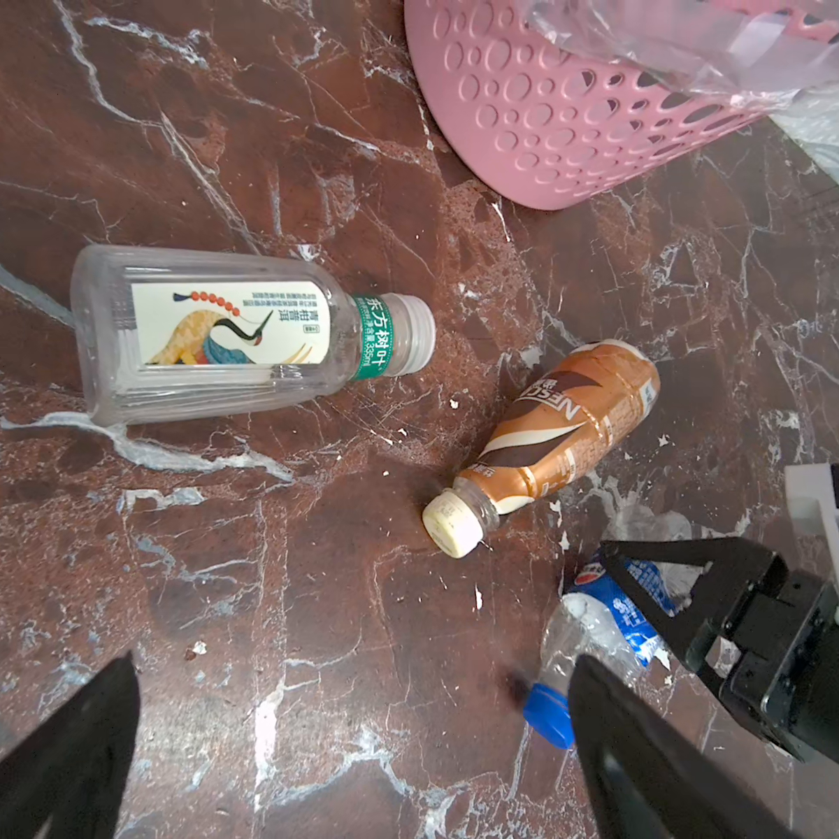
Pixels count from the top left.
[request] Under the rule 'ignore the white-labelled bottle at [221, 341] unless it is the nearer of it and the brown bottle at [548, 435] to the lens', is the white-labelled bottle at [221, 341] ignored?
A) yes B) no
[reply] B
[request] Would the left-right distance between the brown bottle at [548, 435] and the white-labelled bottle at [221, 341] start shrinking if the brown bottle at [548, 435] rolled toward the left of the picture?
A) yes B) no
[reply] A
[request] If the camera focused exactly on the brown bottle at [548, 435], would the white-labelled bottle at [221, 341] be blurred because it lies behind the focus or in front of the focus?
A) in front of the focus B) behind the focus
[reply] A
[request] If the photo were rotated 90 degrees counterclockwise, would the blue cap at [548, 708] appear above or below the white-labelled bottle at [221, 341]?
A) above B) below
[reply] A
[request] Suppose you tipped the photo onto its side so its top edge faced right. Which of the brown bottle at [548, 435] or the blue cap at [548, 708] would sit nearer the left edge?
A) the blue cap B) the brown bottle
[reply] A
